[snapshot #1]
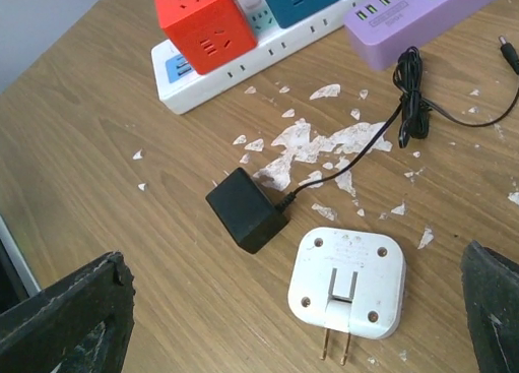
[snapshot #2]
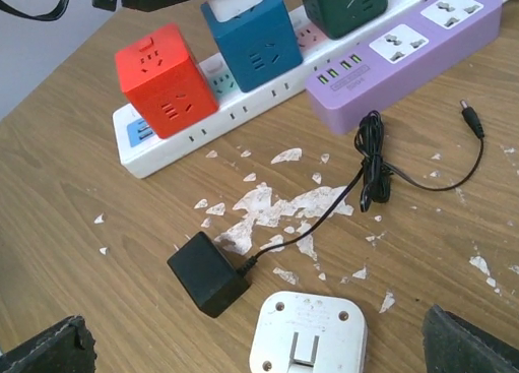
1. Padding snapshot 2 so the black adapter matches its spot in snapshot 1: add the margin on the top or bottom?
Bottom
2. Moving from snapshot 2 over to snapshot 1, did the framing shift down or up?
Down
